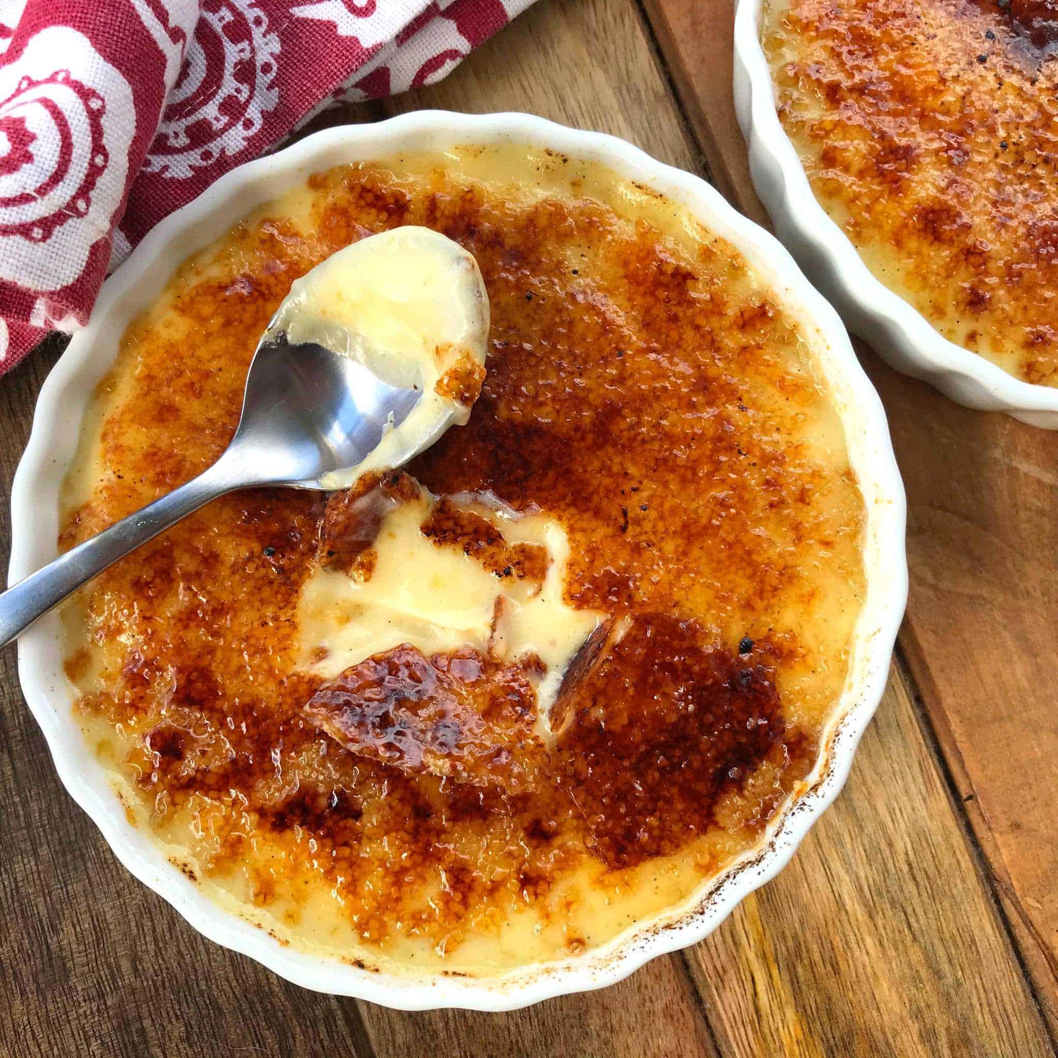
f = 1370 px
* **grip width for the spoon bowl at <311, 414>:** 0.03m
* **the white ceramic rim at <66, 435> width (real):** 0.12m
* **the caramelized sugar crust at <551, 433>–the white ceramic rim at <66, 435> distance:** 0.06m
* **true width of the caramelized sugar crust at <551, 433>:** 0.10m
